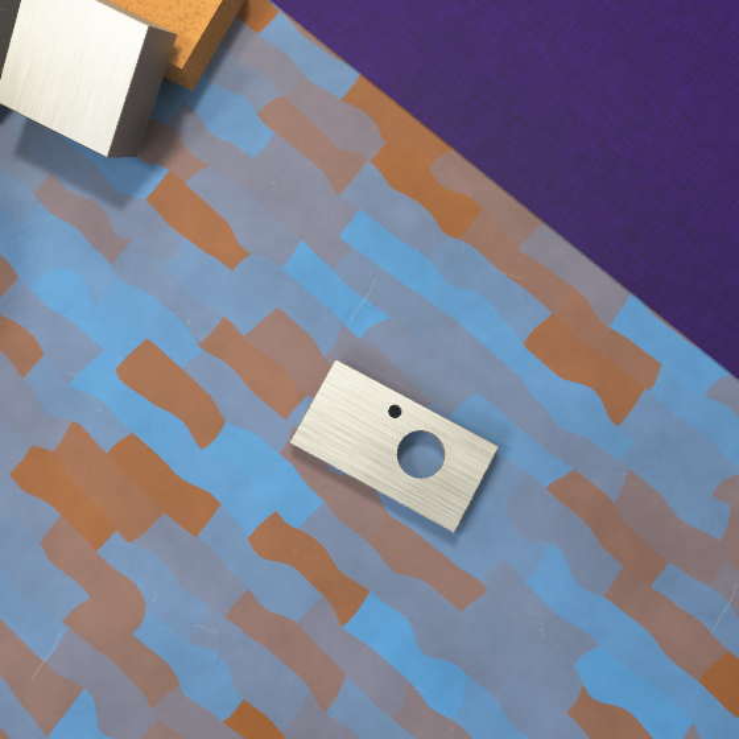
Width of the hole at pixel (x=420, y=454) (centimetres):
2.6
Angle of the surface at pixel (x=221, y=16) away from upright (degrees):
1
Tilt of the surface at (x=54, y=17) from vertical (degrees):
63
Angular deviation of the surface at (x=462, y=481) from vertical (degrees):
90
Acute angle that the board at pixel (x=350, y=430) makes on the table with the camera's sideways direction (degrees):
28
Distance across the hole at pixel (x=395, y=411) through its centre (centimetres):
0.7
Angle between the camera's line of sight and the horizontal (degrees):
82
